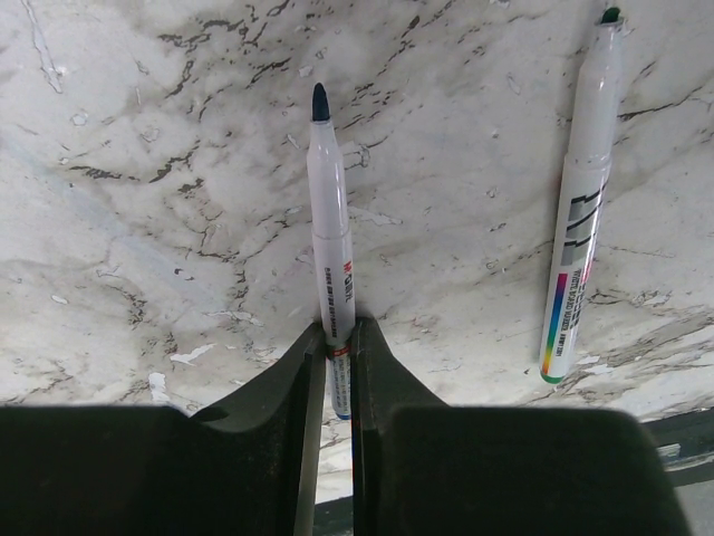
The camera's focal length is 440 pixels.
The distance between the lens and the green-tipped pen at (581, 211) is 10 centimetres.
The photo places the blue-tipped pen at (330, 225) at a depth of 11 centimetres.
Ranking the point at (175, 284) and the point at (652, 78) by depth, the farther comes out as the point at (175, 284).
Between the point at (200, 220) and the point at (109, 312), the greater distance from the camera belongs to the point at (109, 312).
